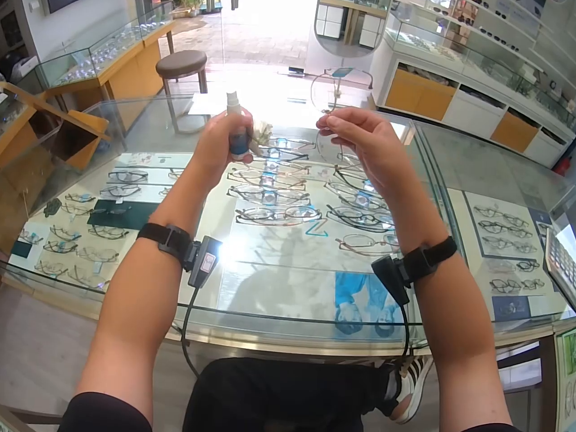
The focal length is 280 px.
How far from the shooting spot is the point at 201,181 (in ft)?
1.154

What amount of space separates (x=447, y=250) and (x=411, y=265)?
0.171ft

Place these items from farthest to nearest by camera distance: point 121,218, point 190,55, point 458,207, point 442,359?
point 190,55
point 458,207
point 121,218
point 442,359

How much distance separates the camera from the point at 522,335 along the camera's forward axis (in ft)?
1.843

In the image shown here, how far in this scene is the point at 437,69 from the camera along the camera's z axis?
5.637 feet

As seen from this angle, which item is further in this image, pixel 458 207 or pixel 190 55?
pixel 190 55

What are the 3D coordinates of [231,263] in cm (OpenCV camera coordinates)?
(-12.9, 10.6, 61.2)

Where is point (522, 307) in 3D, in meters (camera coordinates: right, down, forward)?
(0.725, 0.260, 0.584)

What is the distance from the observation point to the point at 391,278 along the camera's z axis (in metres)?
0.343

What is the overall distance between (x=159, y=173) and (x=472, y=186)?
1034 mm

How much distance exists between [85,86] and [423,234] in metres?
2.421

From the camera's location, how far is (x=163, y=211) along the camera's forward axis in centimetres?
32.9

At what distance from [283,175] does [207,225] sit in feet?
0.912

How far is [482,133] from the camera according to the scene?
209.6cm

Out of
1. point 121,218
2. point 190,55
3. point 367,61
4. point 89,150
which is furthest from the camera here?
point 367,61

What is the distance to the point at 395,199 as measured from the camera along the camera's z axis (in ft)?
1.067

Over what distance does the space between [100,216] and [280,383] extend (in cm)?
63.1

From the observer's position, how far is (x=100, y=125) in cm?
48.1

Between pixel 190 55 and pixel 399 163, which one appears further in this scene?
pixel 190 55

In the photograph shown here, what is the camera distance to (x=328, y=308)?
0.563 metres

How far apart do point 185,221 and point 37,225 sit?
0.704m

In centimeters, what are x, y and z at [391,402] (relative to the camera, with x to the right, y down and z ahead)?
(25.6, 44.3, 52.3)

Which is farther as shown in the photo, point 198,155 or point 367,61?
point 367,61
